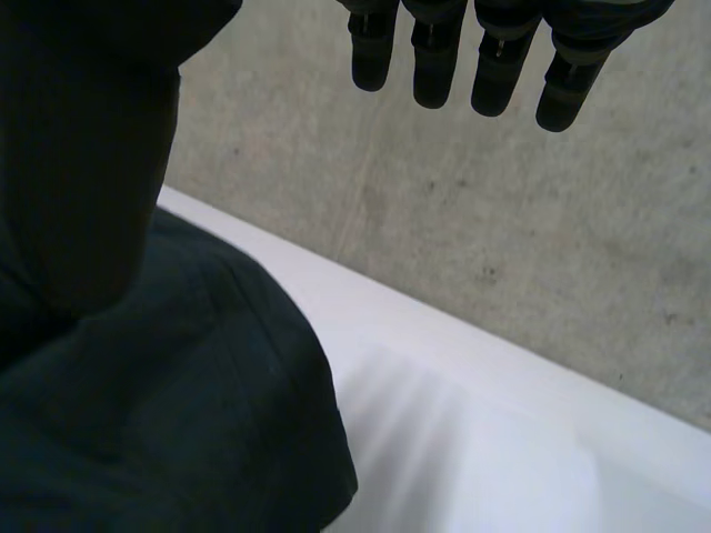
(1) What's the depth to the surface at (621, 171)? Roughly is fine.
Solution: 19 inches
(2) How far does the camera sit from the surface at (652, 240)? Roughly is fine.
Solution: 19 inches
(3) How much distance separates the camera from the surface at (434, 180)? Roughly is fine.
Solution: 22 inches
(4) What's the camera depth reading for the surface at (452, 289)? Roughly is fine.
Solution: 23 inches
